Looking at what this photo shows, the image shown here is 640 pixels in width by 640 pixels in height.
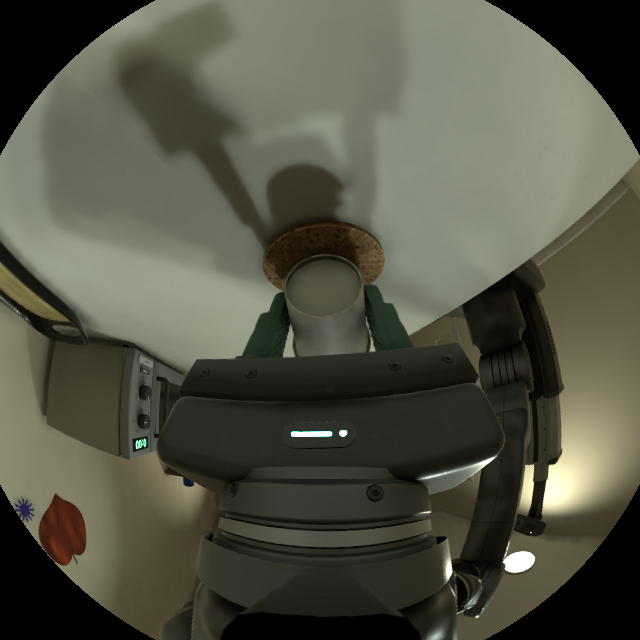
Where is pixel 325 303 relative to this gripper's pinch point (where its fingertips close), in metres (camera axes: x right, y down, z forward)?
(-0.002, 0.006, -0.043)

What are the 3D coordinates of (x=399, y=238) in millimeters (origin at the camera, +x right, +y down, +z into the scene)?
(59, -61, 147)

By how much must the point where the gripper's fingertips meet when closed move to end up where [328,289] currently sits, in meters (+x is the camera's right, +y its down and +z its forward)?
(0.000, -0.002, -0.038)

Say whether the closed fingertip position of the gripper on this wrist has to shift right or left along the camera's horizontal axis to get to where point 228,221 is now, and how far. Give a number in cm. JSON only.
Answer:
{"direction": "left", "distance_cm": 6.6}

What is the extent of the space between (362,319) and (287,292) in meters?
0.049

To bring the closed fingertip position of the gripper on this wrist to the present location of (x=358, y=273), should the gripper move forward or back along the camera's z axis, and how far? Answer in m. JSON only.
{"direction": "back", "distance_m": 0.038}

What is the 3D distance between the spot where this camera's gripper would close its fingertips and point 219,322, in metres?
0.185

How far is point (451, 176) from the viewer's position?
9.2 centimetres

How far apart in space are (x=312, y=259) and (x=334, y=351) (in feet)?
0.200

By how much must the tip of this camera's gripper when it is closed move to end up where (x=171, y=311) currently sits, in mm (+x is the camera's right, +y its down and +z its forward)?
(-200, 4, 75)

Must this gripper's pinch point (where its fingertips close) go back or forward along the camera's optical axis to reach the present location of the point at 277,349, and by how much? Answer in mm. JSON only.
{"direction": "back", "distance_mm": 44}

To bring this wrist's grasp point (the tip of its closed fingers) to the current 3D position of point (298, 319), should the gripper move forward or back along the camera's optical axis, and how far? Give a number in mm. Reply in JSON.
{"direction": "back", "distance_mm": 42}

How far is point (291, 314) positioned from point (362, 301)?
0.138 feet

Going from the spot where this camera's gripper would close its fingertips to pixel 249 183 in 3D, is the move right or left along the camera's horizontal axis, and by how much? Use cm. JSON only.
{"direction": "left", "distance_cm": 4.5}

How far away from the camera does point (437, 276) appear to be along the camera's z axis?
193mm

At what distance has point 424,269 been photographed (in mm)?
183

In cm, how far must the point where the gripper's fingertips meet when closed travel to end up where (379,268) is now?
5.3

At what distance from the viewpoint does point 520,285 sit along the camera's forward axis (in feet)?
1.142

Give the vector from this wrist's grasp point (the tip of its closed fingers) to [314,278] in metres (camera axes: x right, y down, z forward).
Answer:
(-0.009, -0.010, -0.032)

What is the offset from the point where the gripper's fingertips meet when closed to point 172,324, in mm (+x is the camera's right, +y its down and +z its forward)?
(-229, 22, 114)
